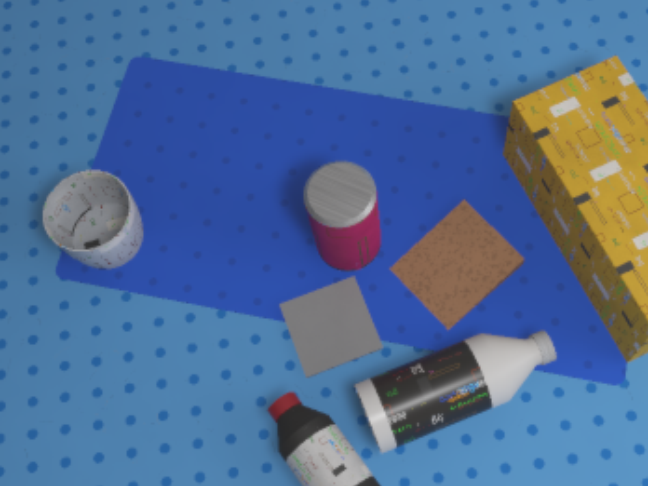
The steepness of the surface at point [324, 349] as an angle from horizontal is 0°.
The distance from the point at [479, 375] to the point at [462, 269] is 13.5 cm.
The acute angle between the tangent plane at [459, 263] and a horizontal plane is 9°.
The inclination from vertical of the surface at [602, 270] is 0°.
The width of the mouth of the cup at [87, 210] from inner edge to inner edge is 8.2 cm.
